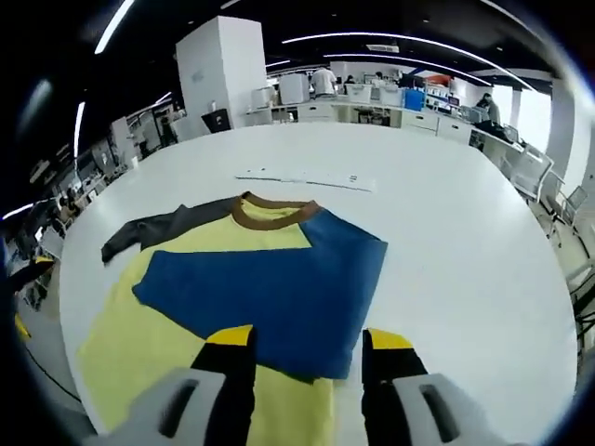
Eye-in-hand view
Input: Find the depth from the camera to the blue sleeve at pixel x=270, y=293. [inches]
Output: Looks like 7.2 inches.
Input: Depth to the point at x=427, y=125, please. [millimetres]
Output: Estimated at 1461 millimetres.
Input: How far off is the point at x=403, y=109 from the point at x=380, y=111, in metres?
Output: Around 2.483 metres, point to point.
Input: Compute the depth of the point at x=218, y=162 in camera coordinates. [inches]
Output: 20.8 inches.
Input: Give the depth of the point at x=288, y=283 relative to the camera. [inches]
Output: 7.4 inches.
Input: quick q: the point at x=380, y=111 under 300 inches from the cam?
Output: Yes
